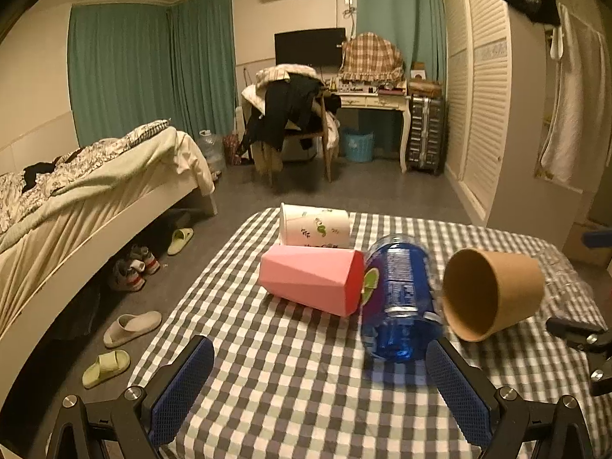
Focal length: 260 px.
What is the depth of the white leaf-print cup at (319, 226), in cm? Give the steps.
Real size ≈ 8.5 cm
Edge pixels: (279, 224), (350, 228)
Apparent size = sqrt((350 - 279)^2 + (228 - 224)^2) = 71 px
Depth = focal length * real size / apparent size = 260 * 8.5 / 71 = 31.1 cm
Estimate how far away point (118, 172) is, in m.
0.801
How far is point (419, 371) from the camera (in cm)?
20.1
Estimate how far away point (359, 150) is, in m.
2.319
